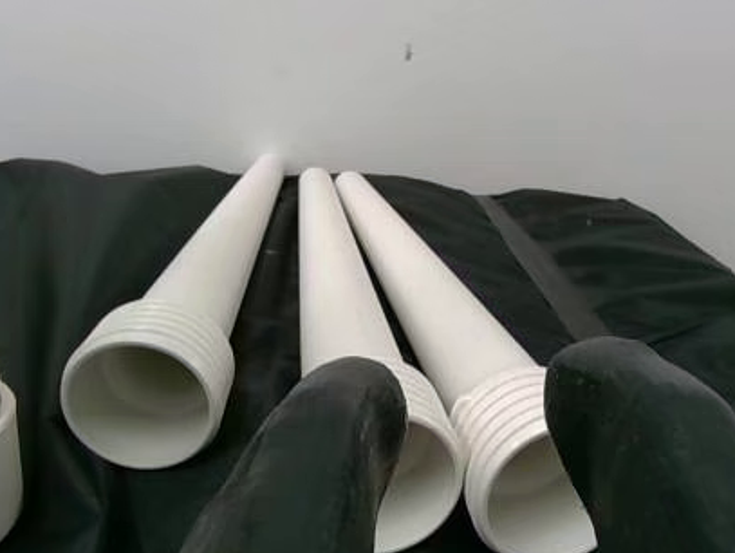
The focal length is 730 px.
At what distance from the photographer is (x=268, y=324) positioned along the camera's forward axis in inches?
13.72

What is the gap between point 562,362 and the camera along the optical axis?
0.317ft

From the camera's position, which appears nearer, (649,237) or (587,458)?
(587,458)

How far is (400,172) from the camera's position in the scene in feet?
1.977

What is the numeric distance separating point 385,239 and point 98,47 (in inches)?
12.83

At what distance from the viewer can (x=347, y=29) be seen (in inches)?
22.61

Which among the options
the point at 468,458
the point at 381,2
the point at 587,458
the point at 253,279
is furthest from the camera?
the point at 381,2

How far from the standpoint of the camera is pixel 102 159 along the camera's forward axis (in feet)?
1.954

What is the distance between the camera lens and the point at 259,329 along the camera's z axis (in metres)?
0.344

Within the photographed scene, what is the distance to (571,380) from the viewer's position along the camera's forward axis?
91 millimetres

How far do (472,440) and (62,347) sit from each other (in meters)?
0.183

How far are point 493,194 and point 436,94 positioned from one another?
0.093m

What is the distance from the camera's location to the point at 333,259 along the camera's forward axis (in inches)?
13.74

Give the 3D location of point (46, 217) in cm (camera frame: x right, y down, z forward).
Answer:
(-20.0, -3.6, 47.2)

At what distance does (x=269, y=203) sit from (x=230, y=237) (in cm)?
12.0

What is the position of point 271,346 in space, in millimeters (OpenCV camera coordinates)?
(-42, 31, 327)

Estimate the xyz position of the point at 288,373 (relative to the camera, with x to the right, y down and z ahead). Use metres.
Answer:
(-0.032, 0.040, 0.302)

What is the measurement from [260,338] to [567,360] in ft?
0.821

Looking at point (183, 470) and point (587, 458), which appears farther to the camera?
point (183, 470)

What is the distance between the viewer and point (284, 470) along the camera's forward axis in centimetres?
6.7

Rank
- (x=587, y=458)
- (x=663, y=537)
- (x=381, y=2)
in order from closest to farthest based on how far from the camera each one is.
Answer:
(x=663, y=537), (x=587, y=458), (x=381, y=2)

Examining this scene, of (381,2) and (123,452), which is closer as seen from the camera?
(123,452)

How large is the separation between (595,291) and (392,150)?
0.815 feet
